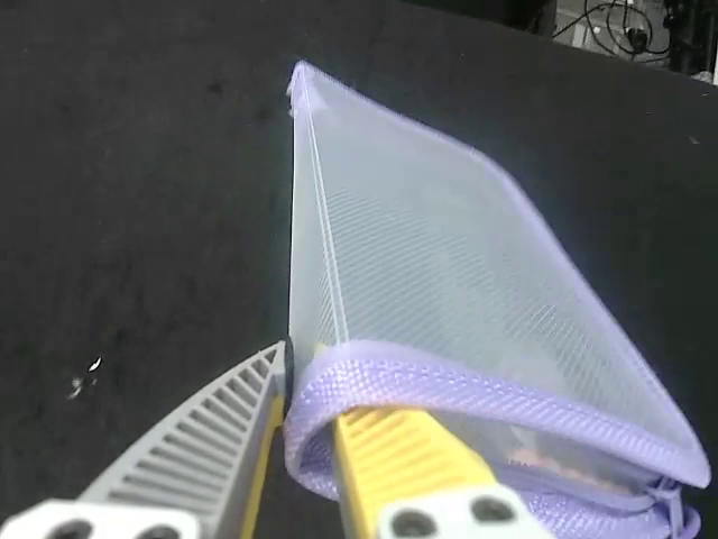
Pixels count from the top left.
Input: Along the viewing direction, how far away is pixel (269, 282) in cm?
Output: 27.7 cm
Input: How far away from the viewer does pixel (39, 265) sit in cm?
Output: 27.3 cm
Input: please estimate depth for pixel (56, 143)
In cm, please.
Output: 28.4 cm
Input: Depth to pixel (92, 292), please. In cm, please.
Output: 27.1 cm
Input: At what distance from the camera does pixel (139, 265) appear in cm?
Output: 27.5 cm
